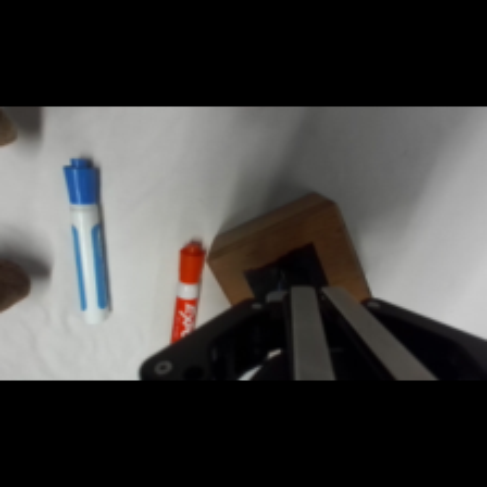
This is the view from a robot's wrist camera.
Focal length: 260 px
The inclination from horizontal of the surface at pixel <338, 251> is 4 degrees.
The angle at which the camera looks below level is 72 degrees.
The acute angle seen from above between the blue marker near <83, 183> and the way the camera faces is 4 degrees.
